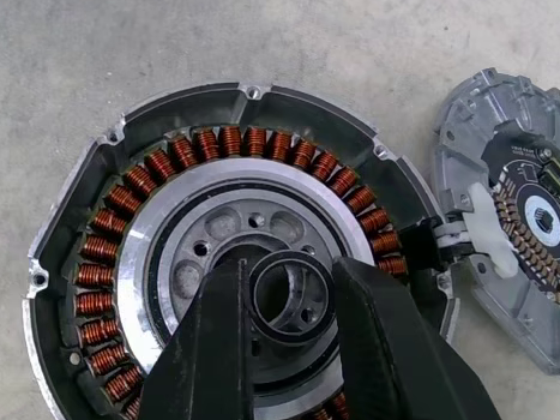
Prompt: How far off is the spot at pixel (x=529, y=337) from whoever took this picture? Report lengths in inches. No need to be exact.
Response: From the lens, the spot at pixel (x=529, y=337) is about 4 in away.

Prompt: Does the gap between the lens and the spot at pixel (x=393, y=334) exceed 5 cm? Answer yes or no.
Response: yes

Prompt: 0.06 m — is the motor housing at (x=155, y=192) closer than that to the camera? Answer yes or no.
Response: no

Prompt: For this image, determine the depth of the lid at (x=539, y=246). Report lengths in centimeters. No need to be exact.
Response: The distance between the lens and the lid at (x=539, y=246) is 12 cm.

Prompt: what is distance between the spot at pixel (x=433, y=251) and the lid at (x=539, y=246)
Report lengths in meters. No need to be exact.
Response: The real-world distance between the spot at pixel (x=433, y=251) and the lid at (x=539, y=246) is approximately 0.03 m.

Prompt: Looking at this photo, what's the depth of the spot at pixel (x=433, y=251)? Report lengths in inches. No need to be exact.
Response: The camera sees the spot at pixel (x=433, y=251) at a depth of 4 in.

